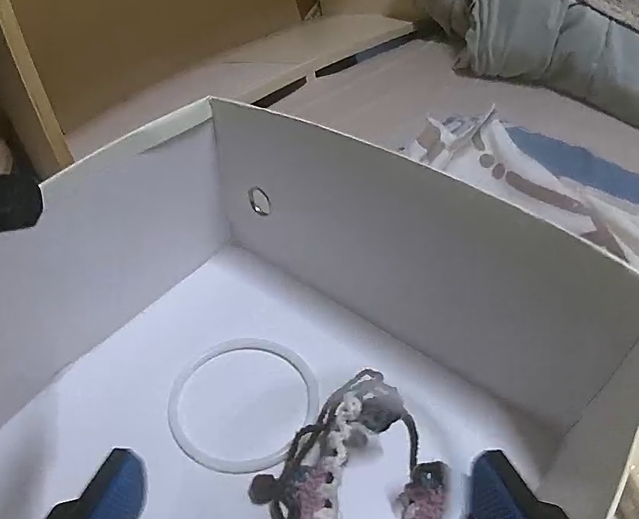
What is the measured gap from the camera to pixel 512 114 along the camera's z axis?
1.629 feet

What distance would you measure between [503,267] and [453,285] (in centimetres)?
3.0

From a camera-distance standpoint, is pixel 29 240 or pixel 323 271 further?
pixel 323 271

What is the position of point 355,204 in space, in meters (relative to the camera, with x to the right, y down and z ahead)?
(0.018, -0.027, 0.231)

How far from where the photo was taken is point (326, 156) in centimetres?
22.8

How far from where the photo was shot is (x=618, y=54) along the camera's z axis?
0.460m

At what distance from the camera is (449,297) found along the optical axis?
0.720 feet

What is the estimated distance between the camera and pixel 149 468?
0.208m

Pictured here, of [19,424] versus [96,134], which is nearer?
[19,424]

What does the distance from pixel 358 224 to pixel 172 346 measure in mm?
128

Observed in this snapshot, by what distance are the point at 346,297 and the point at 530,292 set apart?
4.38 inches

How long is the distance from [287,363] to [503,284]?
0.122m

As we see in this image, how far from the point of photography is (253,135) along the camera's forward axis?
0.825ft

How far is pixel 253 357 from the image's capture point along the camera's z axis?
25.6 cm

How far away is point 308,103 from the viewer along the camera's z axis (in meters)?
0.530

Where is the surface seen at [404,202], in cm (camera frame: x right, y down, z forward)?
(3.8, -2.6, 21.2)

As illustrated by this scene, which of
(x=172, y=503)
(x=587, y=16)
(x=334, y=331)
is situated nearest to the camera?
(x=172, y=503)

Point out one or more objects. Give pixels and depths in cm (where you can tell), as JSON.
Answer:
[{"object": "white ring", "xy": [183, 407]}, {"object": "white box", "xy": [457, 230], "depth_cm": 19.9}]
